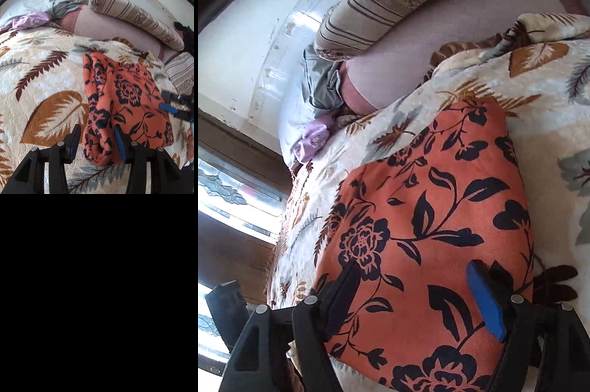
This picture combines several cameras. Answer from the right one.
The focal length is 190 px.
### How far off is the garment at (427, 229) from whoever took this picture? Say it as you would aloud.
thirteen centimetres

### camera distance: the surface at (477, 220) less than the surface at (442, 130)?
yes

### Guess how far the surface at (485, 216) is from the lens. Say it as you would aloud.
eleven centimetres

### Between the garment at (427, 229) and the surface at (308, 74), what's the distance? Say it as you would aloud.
seventy centimetres

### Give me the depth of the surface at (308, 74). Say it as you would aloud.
fifty-two centimetres

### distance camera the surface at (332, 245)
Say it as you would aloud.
twenty-two centimetres

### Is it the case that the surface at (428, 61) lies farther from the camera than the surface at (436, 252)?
yes

